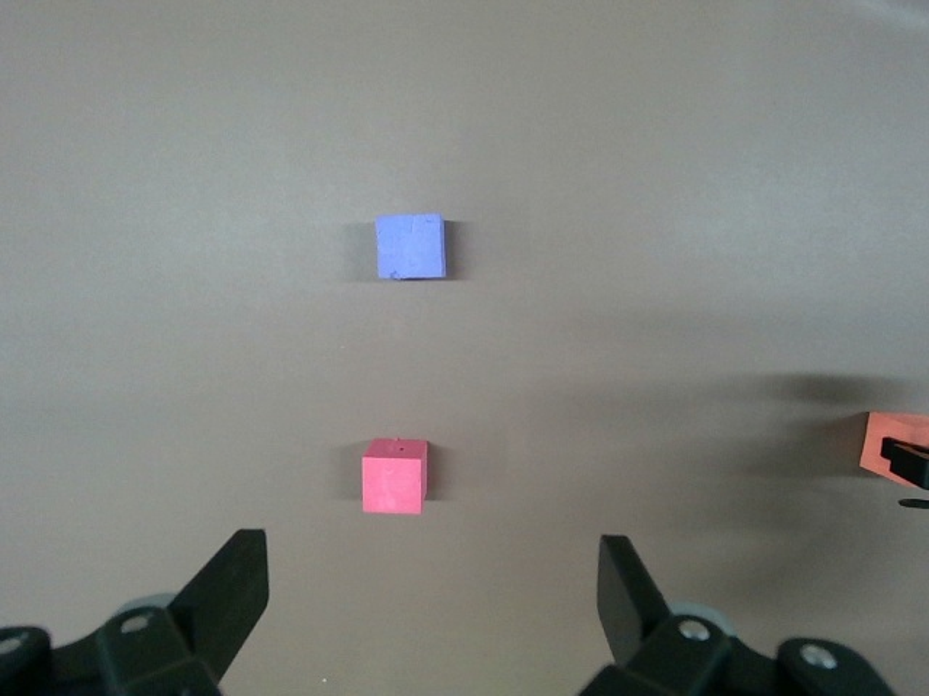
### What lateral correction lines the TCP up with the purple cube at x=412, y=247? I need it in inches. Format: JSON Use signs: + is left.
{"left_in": 1.7}

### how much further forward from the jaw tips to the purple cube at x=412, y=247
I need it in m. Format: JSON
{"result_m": 0.379}

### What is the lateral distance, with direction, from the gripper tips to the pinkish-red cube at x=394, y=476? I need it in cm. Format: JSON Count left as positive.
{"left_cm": 6.6}

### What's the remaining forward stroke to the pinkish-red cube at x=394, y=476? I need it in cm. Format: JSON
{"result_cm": 39.4}

